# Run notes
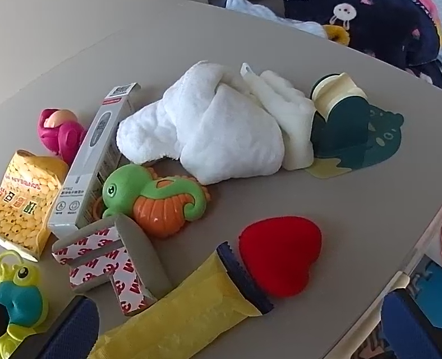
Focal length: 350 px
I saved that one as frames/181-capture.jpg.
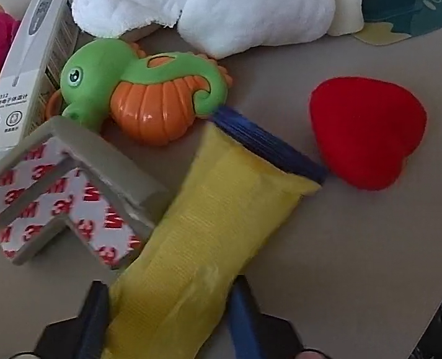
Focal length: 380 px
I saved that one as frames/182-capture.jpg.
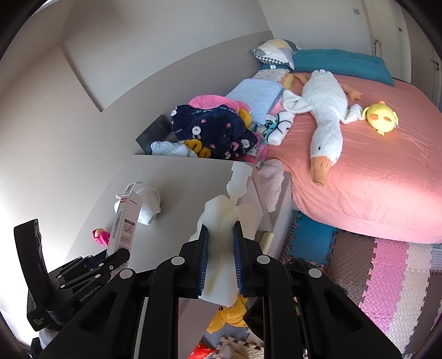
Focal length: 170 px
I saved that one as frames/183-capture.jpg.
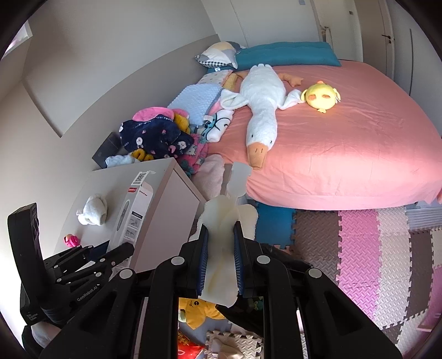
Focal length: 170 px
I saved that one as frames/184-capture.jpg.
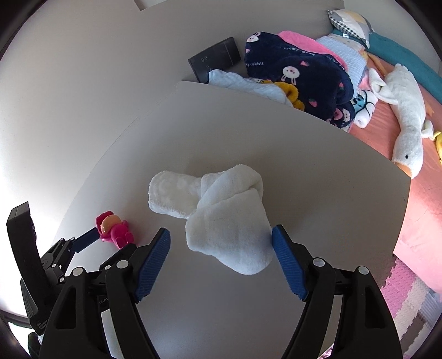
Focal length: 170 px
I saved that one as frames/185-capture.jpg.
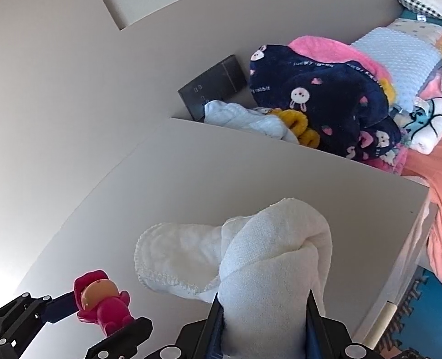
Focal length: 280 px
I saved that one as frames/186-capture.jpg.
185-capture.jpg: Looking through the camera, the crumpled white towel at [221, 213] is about 0.112 m away.
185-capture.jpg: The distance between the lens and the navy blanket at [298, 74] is 0.294 m.
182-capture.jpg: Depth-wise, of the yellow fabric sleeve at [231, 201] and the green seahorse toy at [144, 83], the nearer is the yellow fabric sleeve.
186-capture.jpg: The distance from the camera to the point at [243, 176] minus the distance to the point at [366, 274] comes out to 0.149 m.
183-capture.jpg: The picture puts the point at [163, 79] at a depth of 0.625 m.
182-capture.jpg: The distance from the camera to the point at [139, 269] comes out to 0.112 m.
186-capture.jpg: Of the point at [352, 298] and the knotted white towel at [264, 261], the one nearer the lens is the knotted white towel at [264, 261].
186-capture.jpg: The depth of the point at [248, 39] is 0.648 m.
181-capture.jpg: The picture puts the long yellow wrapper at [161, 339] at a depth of 0.162 m.
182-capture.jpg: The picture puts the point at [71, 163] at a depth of 0.137 m.
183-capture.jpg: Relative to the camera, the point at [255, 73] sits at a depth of 1.341 m.
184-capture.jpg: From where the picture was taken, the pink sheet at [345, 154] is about 0.574 m away.
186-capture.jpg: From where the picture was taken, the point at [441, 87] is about 0.610 m away.
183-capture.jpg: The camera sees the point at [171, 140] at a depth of 0.726 m.
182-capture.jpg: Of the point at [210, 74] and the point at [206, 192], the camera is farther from the point at [210, 74].
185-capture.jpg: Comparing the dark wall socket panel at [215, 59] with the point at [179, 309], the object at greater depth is the dark wall socket panel at [215, 59].
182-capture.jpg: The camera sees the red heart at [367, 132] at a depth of 0.128 m.
